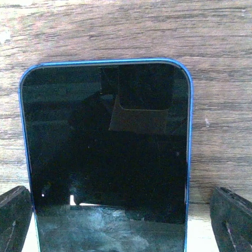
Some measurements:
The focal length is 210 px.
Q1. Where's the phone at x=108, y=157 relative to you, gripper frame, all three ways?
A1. 6 mm left; 22 mm up; 2 mm forward

